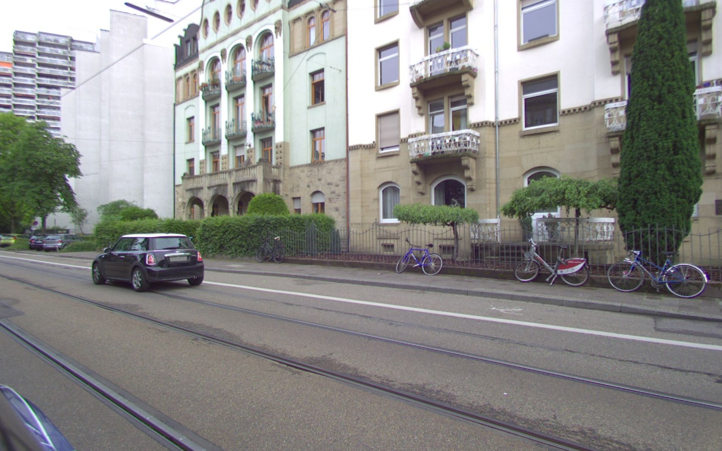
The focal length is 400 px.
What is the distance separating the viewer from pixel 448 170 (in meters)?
18.1

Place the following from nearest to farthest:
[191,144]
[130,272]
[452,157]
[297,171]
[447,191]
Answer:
[130,272] < [452,157] < [447,191] < [297,171] < [191,144]

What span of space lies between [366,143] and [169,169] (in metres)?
26.8

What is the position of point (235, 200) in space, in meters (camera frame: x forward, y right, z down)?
(25.71, -8.09, -1.60)

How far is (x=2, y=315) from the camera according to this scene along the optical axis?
6964 mm

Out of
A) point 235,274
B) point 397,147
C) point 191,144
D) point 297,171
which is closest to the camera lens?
point 235,274

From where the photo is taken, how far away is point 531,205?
11332mm

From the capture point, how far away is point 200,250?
31.3ft

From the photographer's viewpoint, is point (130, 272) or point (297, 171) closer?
point (130, 272)

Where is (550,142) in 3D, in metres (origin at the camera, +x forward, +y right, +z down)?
(15.87, 7.45, -3.18)

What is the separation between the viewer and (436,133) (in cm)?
1942

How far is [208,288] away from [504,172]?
41.3 ft

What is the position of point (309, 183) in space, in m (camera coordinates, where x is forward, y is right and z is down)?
(24.10, -3.09, -2.46)

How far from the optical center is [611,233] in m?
14.0

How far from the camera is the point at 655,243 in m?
9.33

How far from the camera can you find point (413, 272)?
1243 centimetres

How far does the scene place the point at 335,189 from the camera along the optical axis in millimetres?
22793

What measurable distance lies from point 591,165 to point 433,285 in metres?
9.18

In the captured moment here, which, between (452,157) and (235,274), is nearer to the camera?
(235,274)

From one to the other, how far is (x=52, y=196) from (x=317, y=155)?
30.1 m

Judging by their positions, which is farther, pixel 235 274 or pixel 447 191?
pixel 447 191

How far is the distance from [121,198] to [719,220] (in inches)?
1941

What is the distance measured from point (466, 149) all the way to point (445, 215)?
4.93 meters
